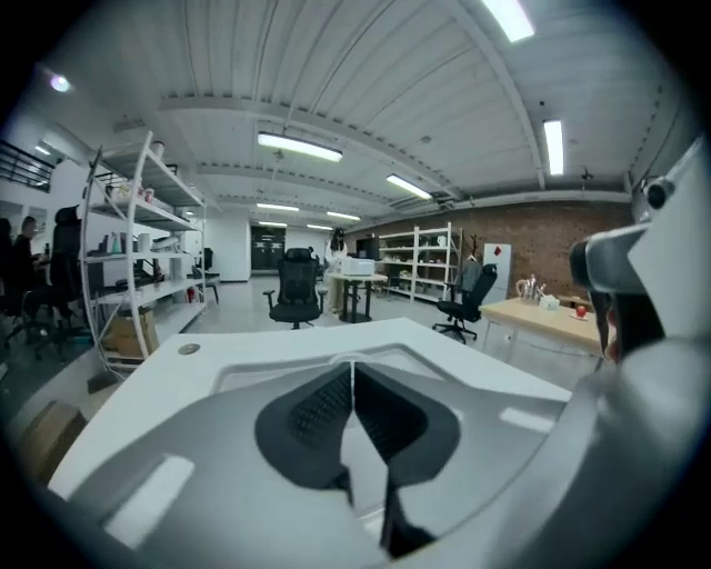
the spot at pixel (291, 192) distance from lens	3349 millimeters
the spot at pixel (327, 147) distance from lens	1485 millimeters
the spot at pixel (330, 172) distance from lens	2501 millimeters
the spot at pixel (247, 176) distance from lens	2181 millimeters
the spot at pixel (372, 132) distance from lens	1491 millimeters
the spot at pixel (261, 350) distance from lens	256 millimeters
